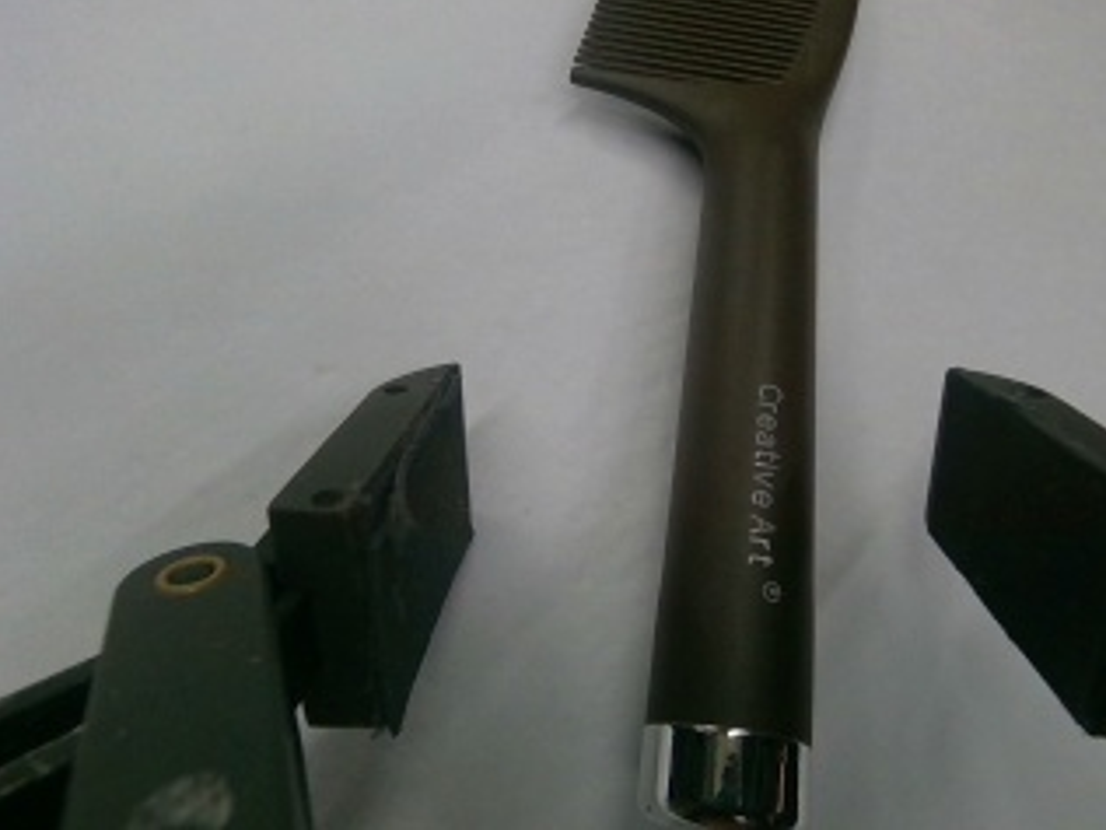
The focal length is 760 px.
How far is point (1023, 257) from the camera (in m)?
0.145
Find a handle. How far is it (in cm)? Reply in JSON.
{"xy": [733, 628], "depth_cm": 9.1}
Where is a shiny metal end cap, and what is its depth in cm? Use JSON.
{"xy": [722, 775], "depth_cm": 8.4}
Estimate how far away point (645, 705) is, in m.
0.100
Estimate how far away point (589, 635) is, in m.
0.103
